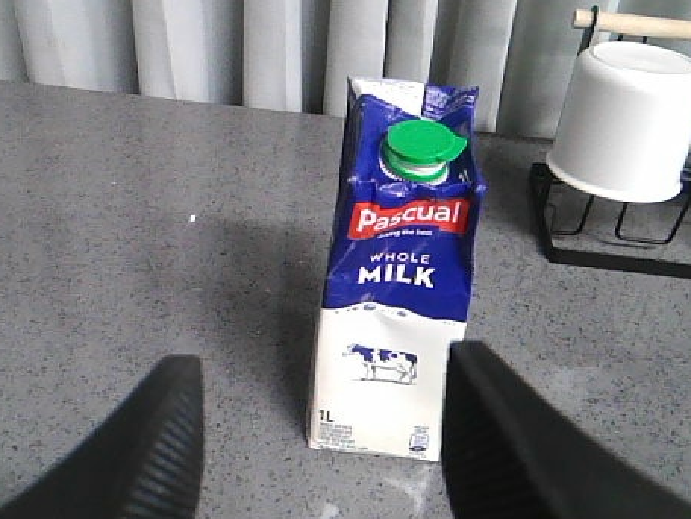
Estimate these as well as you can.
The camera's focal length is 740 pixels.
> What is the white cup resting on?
The white cup is resting upside down on a black wire rack.
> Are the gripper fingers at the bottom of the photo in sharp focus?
The gripper fingers look dark and blurry rather than sharp.
> distance from camera to the milk at [399, 287]?
About 36.0 centimeters.
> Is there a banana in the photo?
No, there is no banana in view.
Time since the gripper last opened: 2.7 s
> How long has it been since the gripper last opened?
2.7 s
